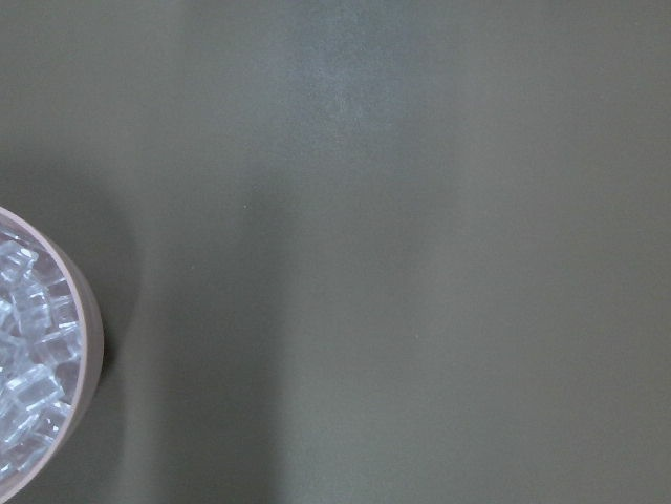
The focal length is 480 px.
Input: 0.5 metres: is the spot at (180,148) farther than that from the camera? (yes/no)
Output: no
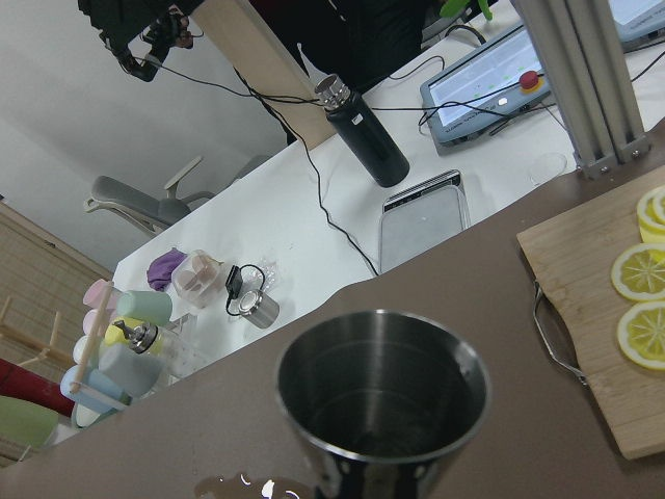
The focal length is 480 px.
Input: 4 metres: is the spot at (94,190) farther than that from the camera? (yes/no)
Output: no
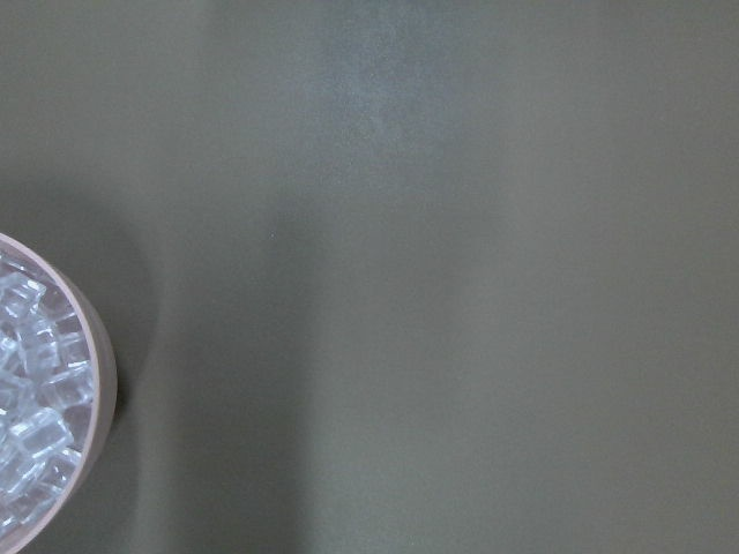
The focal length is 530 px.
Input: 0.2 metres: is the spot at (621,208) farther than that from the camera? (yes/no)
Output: yes
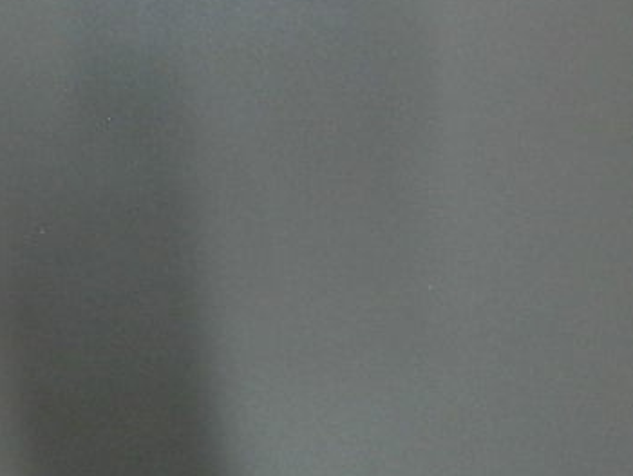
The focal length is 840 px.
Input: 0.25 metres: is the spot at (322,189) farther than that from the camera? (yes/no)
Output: yes
